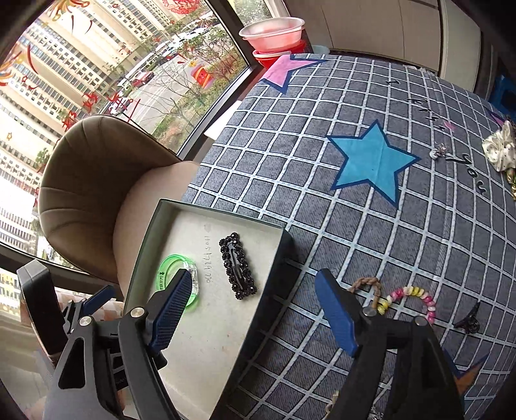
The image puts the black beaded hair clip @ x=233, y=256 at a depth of 9 inches.
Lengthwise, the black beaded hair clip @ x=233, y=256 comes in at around 3 inches.
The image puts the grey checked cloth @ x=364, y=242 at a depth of 7 inches.
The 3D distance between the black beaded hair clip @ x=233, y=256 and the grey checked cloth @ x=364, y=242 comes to 6 inches.
